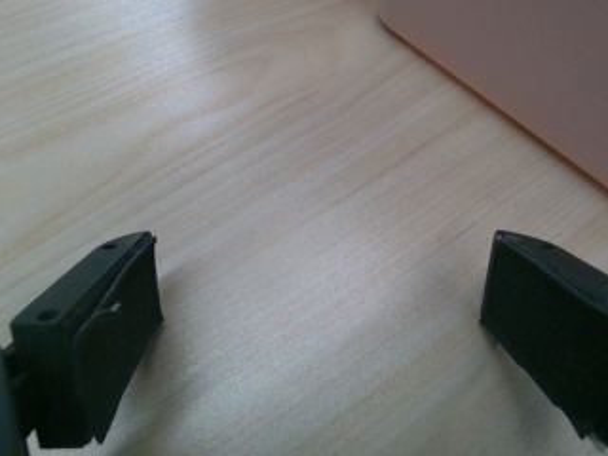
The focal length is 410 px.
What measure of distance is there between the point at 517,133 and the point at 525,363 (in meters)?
0.12

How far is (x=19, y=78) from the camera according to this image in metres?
0.18

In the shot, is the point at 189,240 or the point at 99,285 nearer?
the point at 99,285

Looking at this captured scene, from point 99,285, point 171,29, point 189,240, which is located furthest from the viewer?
point 171,29

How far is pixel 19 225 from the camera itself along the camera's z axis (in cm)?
14.4

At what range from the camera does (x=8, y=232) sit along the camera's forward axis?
14.2 cm

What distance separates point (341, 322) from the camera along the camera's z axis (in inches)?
5.30

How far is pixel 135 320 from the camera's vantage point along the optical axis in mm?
87

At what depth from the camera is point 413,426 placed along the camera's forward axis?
122 mm

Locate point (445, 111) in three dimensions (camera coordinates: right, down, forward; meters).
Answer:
(0.061, -0.051, 0.182)

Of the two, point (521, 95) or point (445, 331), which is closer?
point (445, 331)

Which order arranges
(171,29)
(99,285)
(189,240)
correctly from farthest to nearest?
(171,29) → (189,240) → (99,285)

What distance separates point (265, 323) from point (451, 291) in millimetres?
64

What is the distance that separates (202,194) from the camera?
154mm

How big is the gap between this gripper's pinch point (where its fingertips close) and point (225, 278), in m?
0.04

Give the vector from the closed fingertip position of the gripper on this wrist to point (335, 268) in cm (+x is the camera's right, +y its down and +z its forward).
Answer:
(0.7, 0.7, 3.0)

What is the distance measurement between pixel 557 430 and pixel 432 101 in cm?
13.1

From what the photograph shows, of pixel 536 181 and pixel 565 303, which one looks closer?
pixel 565 303

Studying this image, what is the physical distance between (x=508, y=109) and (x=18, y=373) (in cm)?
18.8

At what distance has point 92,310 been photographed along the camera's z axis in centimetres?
7.0

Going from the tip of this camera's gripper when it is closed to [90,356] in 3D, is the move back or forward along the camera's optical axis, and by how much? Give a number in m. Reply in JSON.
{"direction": "back", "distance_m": 0.047}

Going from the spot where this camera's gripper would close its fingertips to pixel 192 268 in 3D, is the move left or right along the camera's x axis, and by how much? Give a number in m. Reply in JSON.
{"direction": "left", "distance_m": 0.042}

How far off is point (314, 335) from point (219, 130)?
0.301ft

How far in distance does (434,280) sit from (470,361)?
0.092ft

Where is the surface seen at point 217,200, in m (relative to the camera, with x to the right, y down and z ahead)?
(-0.033, -0.010, 0.153)

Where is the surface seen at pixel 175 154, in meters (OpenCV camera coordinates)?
(-0.051, -0.029, 0.162)

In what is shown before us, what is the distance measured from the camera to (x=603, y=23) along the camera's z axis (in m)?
0.14
